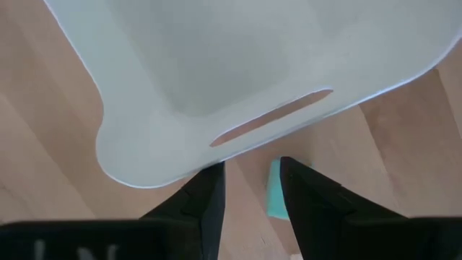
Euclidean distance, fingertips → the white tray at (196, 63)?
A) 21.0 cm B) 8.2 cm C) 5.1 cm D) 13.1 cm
B) 8.2 cm

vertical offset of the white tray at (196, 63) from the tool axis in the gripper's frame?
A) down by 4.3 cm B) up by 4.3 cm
B) up by 4.3 cm

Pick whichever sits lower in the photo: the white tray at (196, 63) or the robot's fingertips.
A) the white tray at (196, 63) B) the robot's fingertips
B) the robot's fingertips

